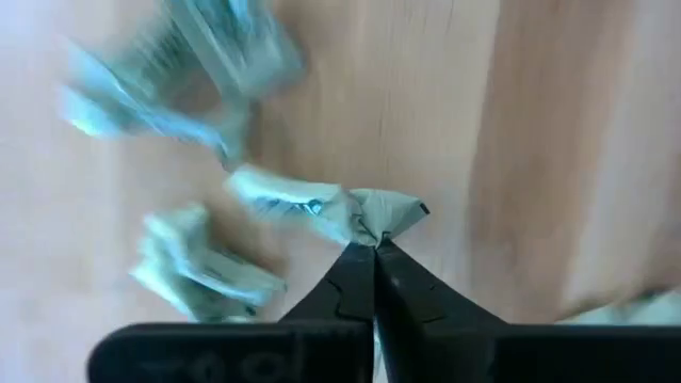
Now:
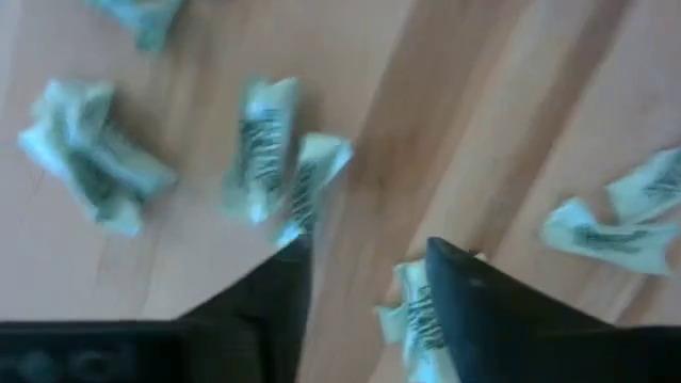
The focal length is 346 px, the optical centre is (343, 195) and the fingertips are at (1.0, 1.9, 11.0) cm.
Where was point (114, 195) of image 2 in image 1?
[227, 315]
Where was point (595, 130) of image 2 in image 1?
out of view
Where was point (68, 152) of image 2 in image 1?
[178, 280]
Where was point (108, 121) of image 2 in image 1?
[208, 243]
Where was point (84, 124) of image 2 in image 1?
[187, 253]
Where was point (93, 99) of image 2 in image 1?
[190, 226]
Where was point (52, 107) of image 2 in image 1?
[156, 243]
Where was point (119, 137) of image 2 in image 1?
[220, 254]
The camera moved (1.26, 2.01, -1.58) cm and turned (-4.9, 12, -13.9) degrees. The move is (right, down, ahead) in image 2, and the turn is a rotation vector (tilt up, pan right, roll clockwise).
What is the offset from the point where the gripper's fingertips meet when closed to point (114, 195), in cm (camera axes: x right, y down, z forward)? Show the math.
Match in image 1: (227, 315)
Lens distortion: small
Without the rotation = (227, 315) rotated by (4.9, -12, 13.9) degrees = (118, 251)
Disparity in y = 251 - 195 = 56 px
Pixels from centre = 251 - 195 = 56 px
Depth = (focal length * move down - pixels from centre * move ahead) / disparity = (346 * 2.01 - 56 * (-1.58)) / 56 = (695.46 - (-88.48)) / 56 = 783.94 / 56 = 14.0 cm
Right of the camera = (x - centre x) * depth / focal length = (114 - 343) * 14.0 / 346 = -9.3 cm
Down from the camera = (y - centre y) * depth / focal length = (195 - 195) * 14.0 / 346 = 0.0 cm
Offset = (right, down, depth) - fingertips = (-9.3, 0.0, 14.0) - (1.0, 1.9, 11.0) = (-10.3, -1.9, 3.0) cm
Between the fingers? no
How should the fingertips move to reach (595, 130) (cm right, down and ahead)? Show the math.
Match in image 1: out of view, so can't triangulate
Depth: about 16.1 cm
Right of the camera: about 11.9 cm
Down from the camera: about -3.0 cm
Offset = (right, down, depth) - fingertips = (11.9, -3.0, 16.1) - (1.0, 1.9, 11.0) = (10.9, -4.9, 5.1) cm
Between the fingers? no
